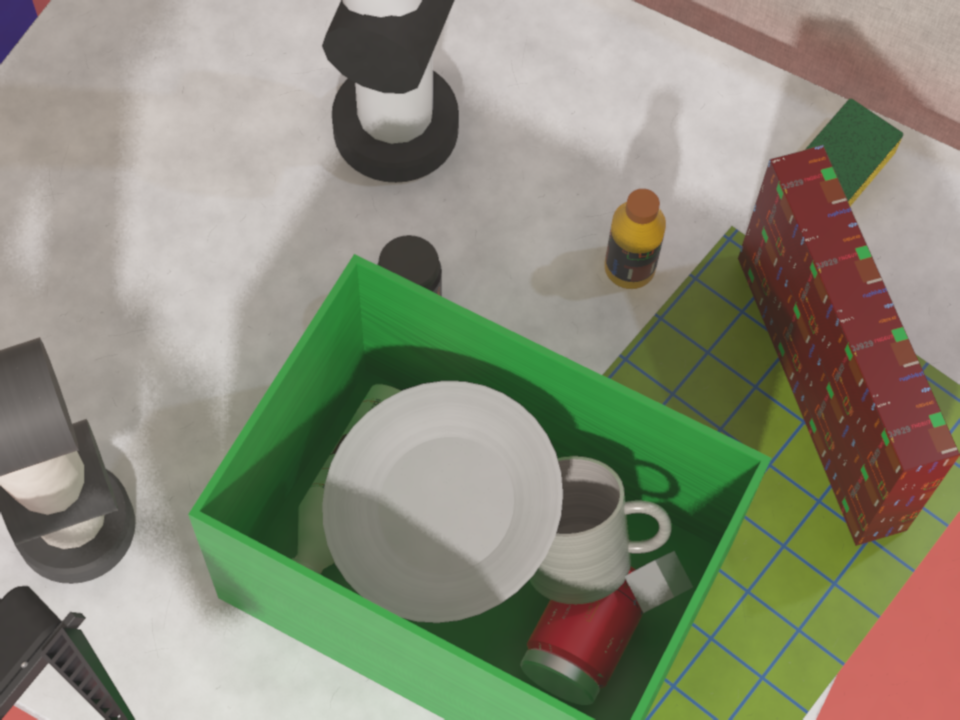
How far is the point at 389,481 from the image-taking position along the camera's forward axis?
1.546 m

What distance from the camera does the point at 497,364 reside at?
156.5cm

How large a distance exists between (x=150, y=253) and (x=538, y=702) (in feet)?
2.099

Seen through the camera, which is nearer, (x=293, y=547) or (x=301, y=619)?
(x=301, y=619)

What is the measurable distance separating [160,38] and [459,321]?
0.553 meters

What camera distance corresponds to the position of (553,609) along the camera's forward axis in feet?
5.163

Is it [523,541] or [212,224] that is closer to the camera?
[523,541]

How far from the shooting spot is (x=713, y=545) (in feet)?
5.464

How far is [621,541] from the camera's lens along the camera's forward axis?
1.528 meters

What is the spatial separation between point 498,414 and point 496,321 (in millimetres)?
241

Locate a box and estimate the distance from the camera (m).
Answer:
(844, 348), 1.559 m

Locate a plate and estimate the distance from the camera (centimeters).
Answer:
[442, 501], 153.0 centimeters

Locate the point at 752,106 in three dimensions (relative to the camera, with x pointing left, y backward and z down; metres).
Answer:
(-0.274, -1.863, -0.255)

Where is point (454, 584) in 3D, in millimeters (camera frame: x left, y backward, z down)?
(21, -1500, 182)

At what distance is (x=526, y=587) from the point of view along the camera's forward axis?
1.645m

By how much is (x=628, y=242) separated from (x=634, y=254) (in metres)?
0.019

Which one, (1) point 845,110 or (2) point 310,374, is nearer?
(2) point 310,374

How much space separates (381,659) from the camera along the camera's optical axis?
5.008 feet

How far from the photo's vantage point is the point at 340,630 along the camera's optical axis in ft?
4.960
